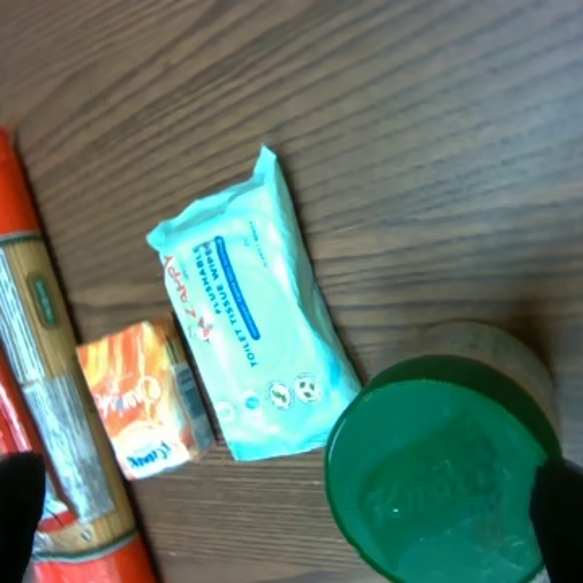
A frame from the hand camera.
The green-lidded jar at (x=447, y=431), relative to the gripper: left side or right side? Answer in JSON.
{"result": "right"}
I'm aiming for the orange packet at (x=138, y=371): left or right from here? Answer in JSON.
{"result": "left"}
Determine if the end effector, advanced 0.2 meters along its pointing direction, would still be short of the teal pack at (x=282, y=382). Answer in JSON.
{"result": false}
